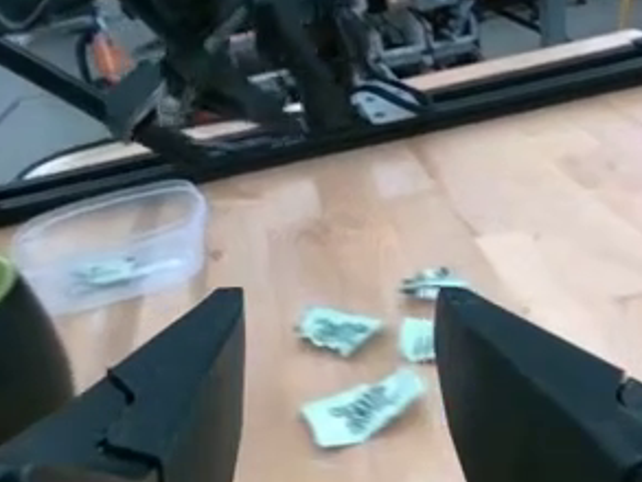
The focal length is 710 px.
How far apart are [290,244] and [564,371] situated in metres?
0.457

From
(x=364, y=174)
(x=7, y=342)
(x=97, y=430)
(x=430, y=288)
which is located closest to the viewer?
(x=97, y=430)

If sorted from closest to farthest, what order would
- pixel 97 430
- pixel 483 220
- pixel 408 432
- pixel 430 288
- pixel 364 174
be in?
pixel 97 430, pixel 408 432, pixel 430 288, pixel 483 220, pixel 364 174

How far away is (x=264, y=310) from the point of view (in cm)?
46.3

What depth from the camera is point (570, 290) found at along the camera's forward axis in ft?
1.392

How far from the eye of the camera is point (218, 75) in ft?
1.433

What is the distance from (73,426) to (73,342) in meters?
0.434

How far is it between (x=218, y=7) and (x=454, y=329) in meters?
0.381

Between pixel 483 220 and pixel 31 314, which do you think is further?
pixel 483 220

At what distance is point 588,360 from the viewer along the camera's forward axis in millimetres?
83

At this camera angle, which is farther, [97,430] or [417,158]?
[417,158]

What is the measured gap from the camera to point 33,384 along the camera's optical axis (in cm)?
33.4

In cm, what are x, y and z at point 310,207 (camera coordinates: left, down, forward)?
(1.0, -2.8, 58.3)

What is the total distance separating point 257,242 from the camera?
0.546 meters

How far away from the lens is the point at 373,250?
0.505 meters

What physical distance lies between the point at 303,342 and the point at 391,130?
307 mm

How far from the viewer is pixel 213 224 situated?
58.7 centimetres

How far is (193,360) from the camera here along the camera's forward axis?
0.258ft

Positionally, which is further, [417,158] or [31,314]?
[417,158]

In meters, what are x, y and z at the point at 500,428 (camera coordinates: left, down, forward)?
(-0.021, 0.021, 0.085)

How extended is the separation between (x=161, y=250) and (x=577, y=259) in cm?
30.4

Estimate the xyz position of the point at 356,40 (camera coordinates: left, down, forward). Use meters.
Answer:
(-0.031, -0.185, 0.648)

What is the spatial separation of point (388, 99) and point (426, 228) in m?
0.215
